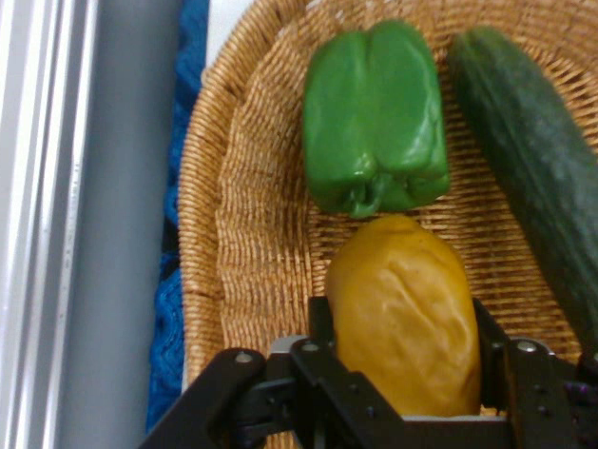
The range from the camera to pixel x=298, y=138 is 305 mm.
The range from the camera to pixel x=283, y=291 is 293 mm.
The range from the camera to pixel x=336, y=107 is 247 mm.
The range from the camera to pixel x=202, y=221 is 250 mm.
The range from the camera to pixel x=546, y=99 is 243 mm.
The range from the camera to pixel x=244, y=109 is 273 mm.
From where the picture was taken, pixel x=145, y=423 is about 589 mm away.
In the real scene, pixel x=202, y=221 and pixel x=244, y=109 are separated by 60 mm, point to point.
